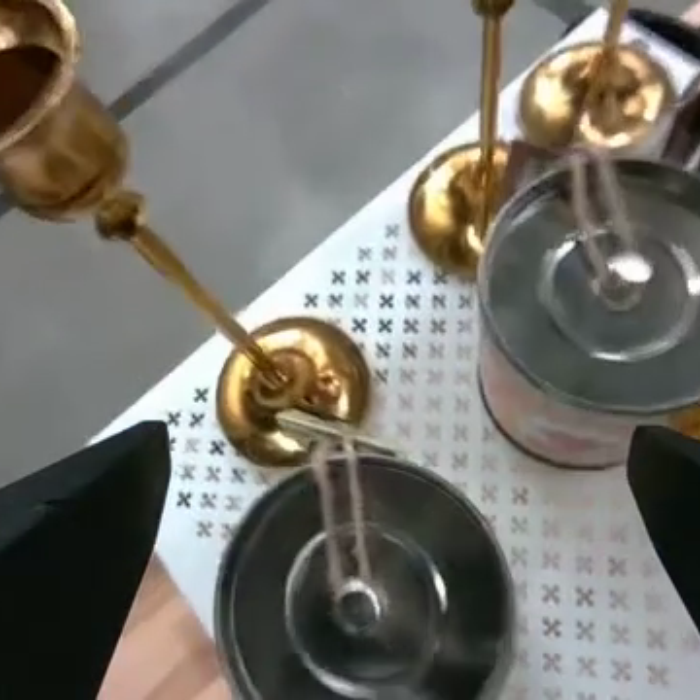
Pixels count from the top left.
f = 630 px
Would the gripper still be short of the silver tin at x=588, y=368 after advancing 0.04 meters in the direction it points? Yes.
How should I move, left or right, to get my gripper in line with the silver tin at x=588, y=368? It's right for the silver tin at x=588, y=368.
